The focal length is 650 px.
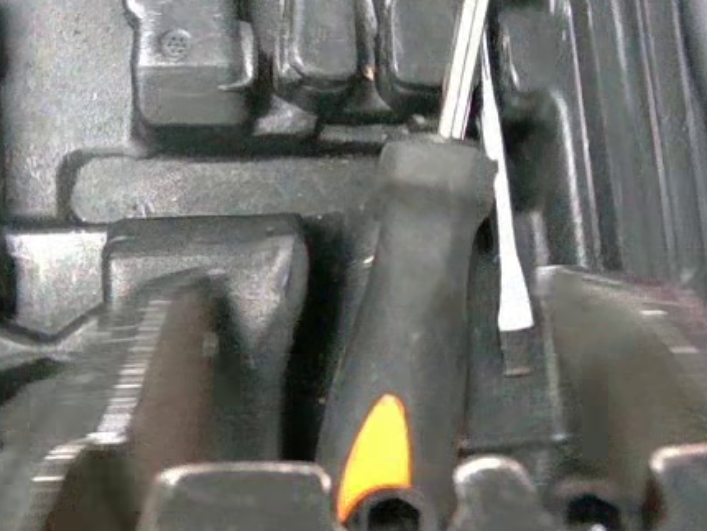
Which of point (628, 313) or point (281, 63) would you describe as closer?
point (628, 313)

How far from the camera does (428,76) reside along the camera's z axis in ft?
0.40

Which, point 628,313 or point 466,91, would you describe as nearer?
point 628,313

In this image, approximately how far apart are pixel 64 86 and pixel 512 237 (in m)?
0.09

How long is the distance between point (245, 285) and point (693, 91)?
9.2 centimetres

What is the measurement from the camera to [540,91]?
126 mm

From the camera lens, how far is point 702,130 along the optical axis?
0.12m

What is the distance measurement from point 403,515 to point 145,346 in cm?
3.2

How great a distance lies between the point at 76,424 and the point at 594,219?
9.8cm

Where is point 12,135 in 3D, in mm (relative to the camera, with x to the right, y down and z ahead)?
(-65, -25, 122)

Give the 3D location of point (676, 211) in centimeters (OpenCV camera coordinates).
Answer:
(6.0, -1.0, 12.1)

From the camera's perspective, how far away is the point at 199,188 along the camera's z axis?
12.8cm

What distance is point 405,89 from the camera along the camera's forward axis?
12.1cm

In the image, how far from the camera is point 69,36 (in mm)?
126

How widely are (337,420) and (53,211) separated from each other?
71mm

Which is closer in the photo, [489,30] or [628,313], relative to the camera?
[628,313]

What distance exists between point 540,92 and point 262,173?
56 mm

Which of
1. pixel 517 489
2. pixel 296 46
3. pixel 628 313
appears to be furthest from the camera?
pixel 296 46

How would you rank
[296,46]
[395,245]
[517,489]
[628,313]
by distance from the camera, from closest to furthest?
[517,489] < [628,313] < [395,245] < [296,46]

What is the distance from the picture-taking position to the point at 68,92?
0.409 feet

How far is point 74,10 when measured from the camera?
0.416 feet

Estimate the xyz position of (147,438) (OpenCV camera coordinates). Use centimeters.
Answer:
(-1.9, 1.6, 6.0)

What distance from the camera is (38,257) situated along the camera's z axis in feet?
0.37
